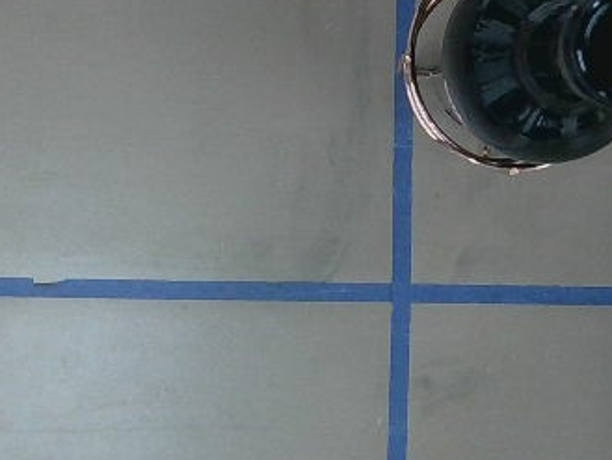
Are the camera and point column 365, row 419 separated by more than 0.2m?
Yes

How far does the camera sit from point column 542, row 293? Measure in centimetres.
Approx. 44.5cm

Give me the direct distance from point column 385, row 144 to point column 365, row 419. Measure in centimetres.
Approx. 14.5cm

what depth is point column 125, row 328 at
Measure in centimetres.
Approx. 46.9cm

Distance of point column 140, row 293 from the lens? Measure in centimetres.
Approx. 46.6cm

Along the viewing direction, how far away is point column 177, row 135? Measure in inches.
Approx. 18.0in

